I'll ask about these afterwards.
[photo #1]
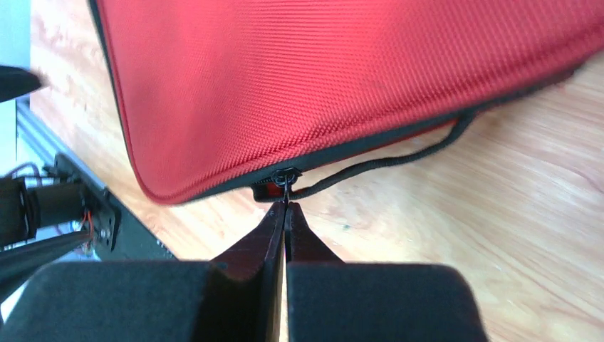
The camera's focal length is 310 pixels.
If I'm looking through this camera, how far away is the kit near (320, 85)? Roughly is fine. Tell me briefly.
Its depth is about 118 mm.
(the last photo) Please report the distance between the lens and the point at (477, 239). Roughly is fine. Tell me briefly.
It's 180 mm away.
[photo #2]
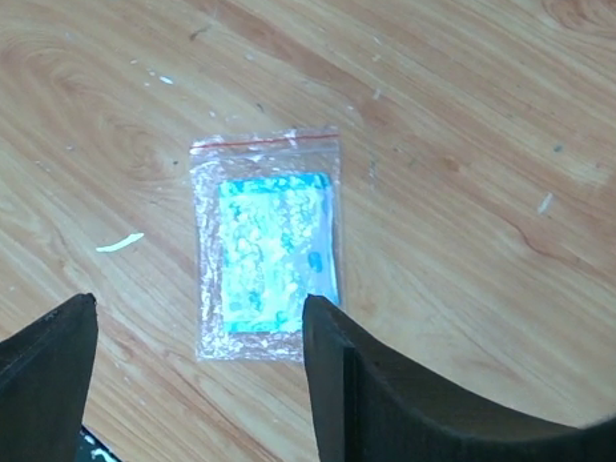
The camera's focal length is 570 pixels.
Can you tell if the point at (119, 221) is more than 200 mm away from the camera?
Yes.
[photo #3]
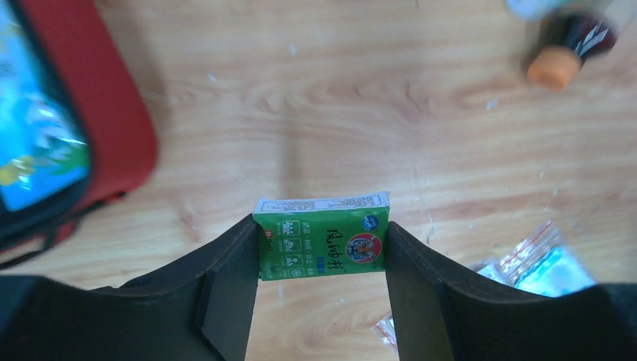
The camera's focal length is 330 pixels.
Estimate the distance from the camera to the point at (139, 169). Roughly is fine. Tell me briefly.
About 226 mm.
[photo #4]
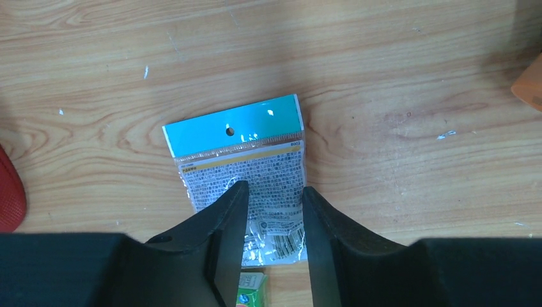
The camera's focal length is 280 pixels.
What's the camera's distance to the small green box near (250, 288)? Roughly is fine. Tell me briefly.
That's 165 mm.
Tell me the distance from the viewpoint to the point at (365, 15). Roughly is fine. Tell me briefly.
That's 131 mm.
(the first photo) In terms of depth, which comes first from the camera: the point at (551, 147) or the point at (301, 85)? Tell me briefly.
The point at (301, 85) is closer.
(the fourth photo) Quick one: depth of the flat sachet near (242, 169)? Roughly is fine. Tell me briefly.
Around 151 mm.
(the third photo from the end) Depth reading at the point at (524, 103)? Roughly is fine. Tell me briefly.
It's 322 mm away.
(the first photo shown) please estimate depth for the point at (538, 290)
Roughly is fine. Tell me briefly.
166 mm.
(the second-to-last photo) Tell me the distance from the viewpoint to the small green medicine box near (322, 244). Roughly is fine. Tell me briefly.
It's about 132 mm away.
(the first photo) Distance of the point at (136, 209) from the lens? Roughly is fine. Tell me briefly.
Approximately 395 mm.
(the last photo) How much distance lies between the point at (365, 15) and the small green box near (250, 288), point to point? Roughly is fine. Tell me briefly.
~161 mm
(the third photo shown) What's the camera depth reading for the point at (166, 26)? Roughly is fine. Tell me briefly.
About 236 mm.
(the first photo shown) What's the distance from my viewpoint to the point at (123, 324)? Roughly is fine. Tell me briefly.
Roughly 30 mm from the viewpoint.
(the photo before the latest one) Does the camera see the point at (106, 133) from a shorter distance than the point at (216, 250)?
No.
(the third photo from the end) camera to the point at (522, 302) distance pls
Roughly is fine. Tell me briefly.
The camera is 318 mm from the point at (522, 302).
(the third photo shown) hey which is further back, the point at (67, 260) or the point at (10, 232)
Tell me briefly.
It's the point at (67, 260).
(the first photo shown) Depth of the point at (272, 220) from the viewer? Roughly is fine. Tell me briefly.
Maybe 115 mm.
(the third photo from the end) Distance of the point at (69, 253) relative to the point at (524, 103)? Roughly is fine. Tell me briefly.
Around 282 mm.
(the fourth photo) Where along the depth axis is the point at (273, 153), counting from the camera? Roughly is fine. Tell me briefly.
Maybe 146 mm.
